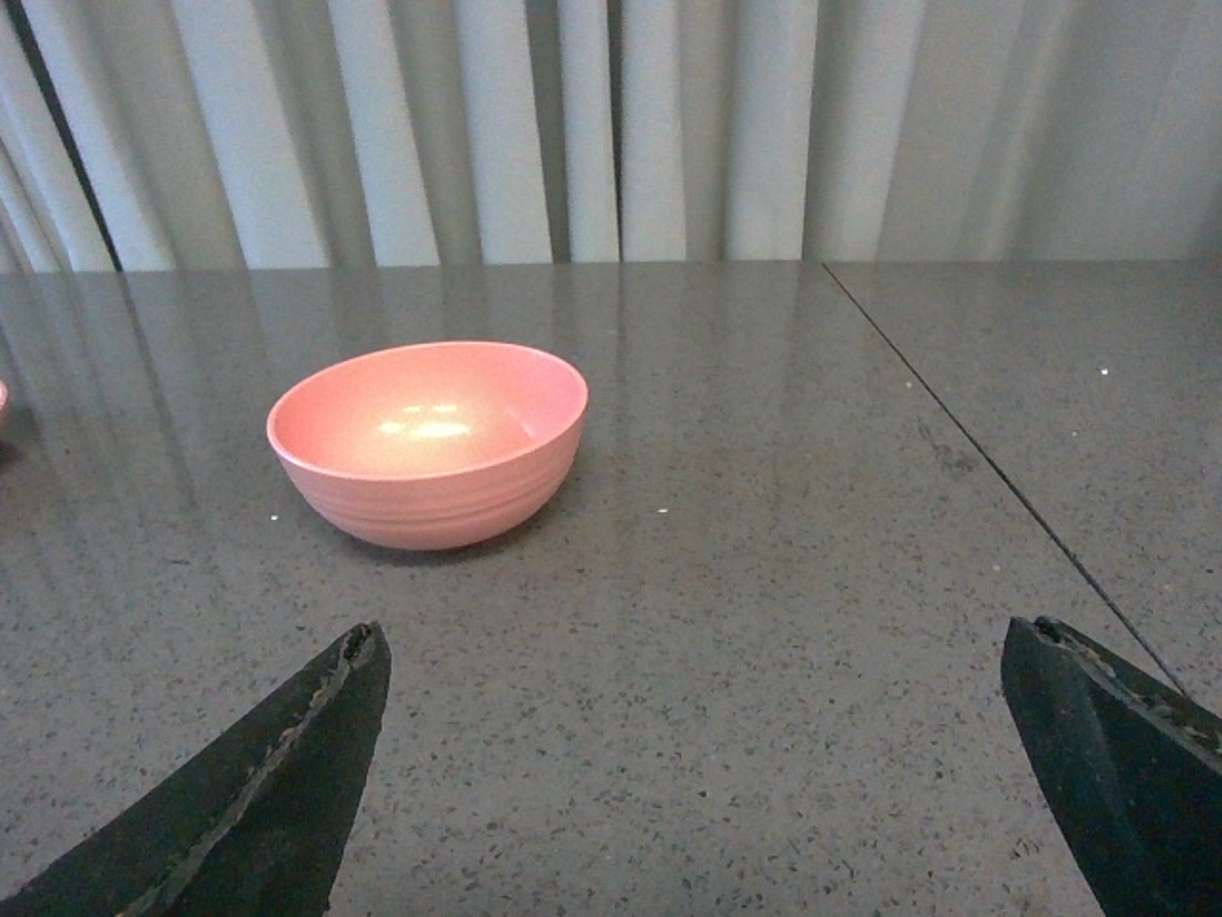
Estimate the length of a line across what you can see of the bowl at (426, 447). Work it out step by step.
Real span ≈ 11.4 cm
Opposite edges: (279, 456), (580, 436)
Span in pixels = √((580 − 279)² + (456 − 436)²) = 302 px
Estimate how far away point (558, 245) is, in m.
0.706
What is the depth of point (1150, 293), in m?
0.628
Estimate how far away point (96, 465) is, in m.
0.386
